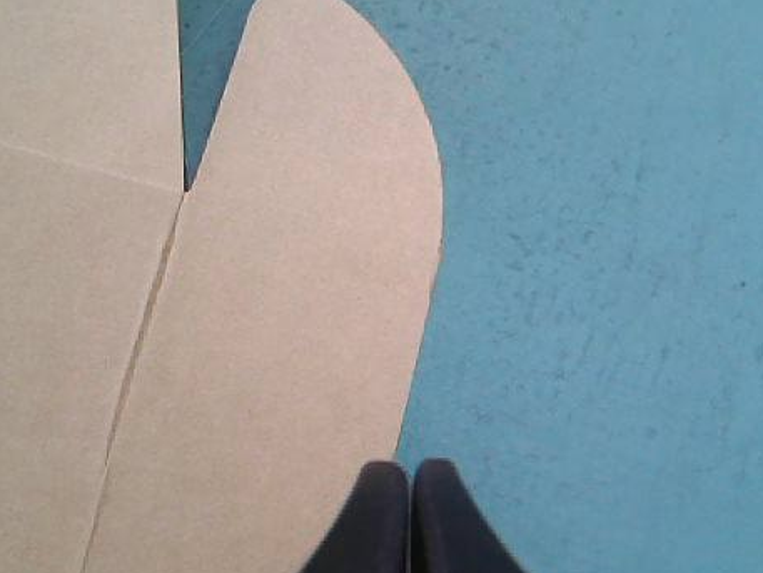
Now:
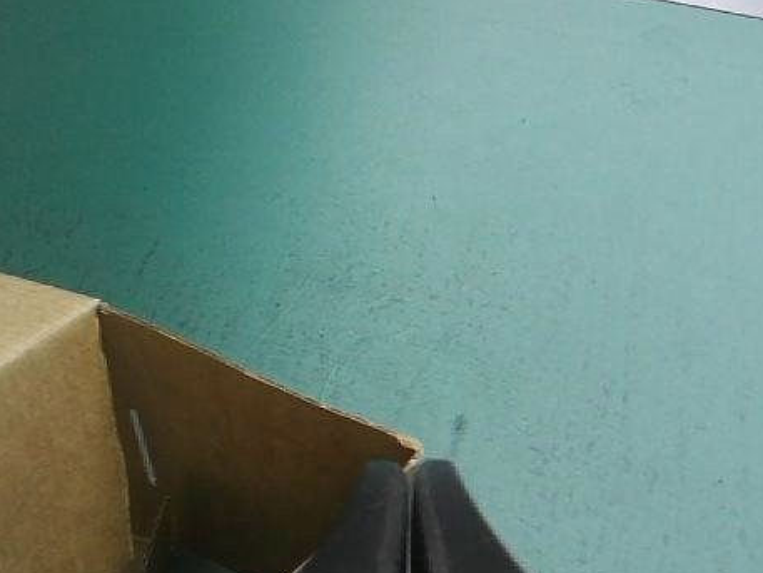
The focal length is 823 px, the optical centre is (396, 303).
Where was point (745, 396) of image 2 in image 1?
out of view
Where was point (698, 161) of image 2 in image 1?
out of view
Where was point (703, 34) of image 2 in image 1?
out of view
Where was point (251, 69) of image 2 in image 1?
out of view
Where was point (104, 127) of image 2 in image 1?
out of view
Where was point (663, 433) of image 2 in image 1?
[680, 222]
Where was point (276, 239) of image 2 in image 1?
out of view
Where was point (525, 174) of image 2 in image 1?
out of view
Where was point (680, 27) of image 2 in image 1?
out of view
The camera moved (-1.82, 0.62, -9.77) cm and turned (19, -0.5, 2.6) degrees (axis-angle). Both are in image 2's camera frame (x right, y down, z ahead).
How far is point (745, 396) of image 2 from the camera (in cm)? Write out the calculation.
Same point in image 1: out of view, so can't triangulate
Depth by eye ~ 44.3 cm
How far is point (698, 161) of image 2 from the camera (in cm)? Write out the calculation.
Same point in image 1: out of view, so can't triangulate
Depth by eye ~ 52.5 cm
